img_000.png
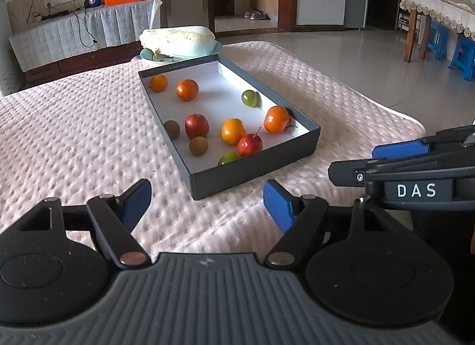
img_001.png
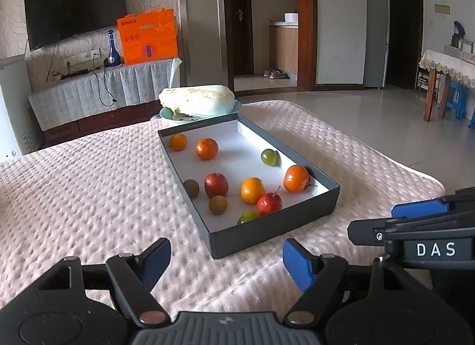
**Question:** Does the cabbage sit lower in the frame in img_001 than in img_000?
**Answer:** yes

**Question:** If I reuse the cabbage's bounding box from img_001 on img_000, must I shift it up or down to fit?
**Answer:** up

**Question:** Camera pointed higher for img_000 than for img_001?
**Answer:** no

